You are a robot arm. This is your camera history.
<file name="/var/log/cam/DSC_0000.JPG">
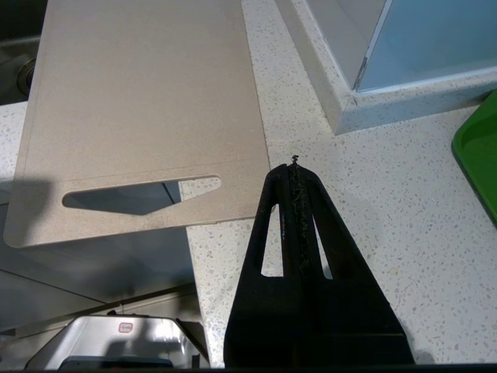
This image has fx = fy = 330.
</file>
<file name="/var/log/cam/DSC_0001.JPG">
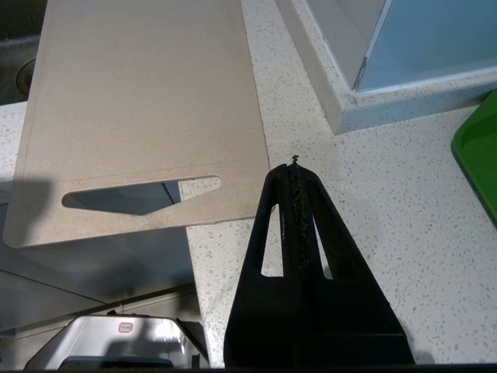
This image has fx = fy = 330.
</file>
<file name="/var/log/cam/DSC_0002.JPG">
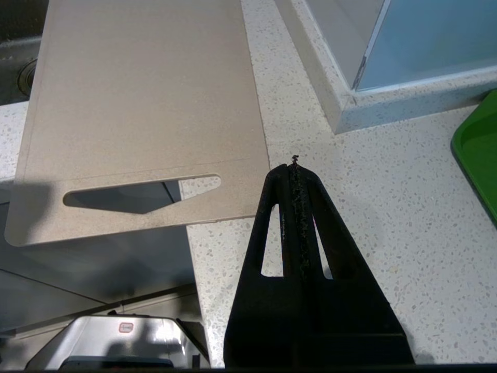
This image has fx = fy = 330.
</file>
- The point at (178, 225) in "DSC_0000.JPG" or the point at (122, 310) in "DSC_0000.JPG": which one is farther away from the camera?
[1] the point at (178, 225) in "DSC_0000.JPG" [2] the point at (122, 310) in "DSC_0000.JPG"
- 2
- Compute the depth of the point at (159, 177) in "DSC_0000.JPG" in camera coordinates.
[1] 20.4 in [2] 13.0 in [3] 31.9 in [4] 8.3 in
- 2
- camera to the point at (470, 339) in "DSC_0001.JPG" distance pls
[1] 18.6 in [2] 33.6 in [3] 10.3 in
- 3
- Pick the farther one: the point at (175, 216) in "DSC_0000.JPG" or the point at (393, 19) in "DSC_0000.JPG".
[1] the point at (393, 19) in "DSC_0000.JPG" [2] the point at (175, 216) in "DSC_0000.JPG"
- 2
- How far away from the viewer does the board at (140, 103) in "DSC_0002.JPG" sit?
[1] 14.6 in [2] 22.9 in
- 1
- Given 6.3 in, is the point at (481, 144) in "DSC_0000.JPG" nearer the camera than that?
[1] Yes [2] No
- 2
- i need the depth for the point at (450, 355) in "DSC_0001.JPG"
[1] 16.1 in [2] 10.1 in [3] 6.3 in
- 2
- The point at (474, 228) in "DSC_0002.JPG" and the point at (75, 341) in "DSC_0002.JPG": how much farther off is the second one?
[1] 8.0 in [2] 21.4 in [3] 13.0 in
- 2
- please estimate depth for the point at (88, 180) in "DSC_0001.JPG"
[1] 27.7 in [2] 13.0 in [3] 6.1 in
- 2
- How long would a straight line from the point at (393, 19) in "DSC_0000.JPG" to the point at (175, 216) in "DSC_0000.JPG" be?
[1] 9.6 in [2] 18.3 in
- 1
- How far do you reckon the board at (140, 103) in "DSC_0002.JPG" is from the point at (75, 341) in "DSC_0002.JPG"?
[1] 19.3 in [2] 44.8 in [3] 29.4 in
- 3
